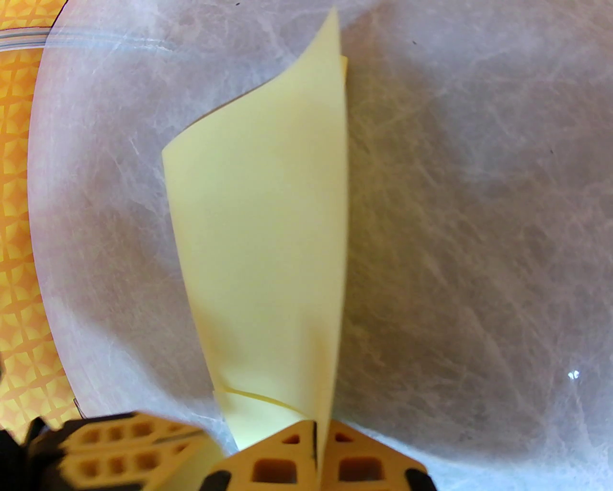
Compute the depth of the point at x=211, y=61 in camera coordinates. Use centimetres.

9.4 centimetres

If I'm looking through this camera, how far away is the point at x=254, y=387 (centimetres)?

11.6 centimetres

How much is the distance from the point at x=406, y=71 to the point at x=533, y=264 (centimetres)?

5.5 centimetres

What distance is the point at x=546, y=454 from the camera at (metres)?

0.063 metres

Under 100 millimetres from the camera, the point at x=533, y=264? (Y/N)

Y

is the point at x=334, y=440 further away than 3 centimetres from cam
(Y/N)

Y

